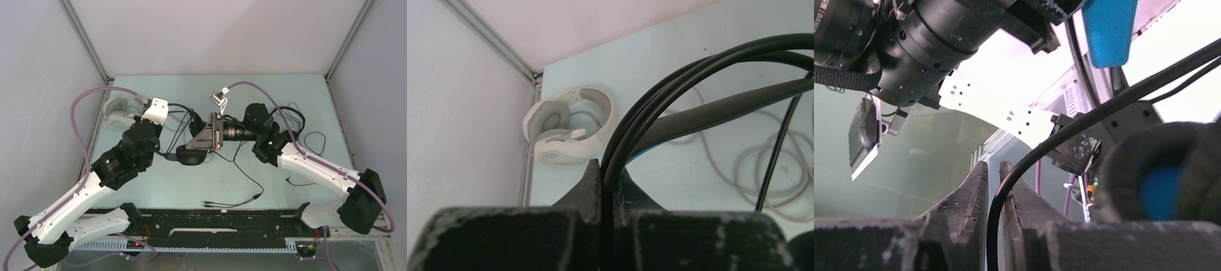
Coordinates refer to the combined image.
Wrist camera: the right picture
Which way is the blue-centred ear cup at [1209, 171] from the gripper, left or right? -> Right
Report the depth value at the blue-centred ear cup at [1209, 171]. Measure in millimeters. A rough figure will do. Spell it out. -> Ninety-eight millimetres
